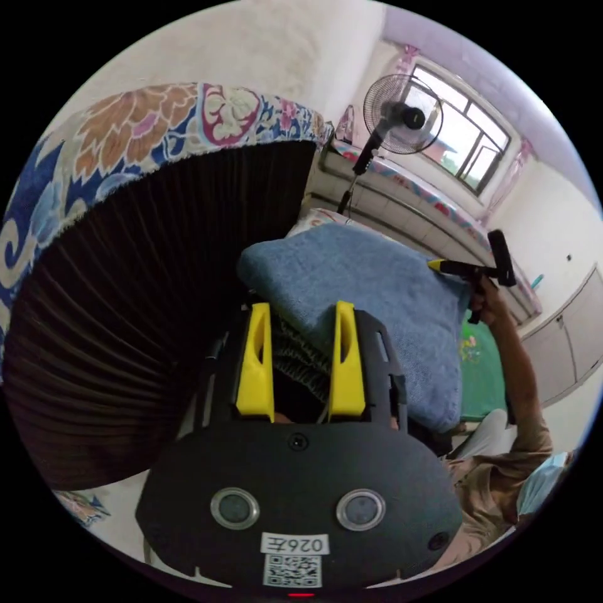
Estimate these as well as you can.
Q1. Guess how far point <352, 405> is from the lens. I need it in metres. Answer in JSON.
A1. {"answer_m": 0.063}

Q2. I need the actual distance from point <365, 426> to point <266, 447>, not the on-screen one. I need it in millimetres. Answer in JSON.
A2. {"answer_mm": 33}

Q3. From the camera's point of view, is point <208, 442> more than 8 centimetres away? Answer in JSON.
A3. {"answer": false}

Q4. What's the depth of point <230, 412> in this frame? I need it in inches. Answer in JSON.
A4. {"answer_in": 2.3}

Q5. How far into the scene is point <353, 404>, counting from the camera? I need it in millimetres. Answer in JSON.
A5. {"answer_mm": 63}

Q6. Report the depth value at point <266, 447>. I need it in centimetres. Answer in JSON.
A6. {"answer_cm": 4.4}

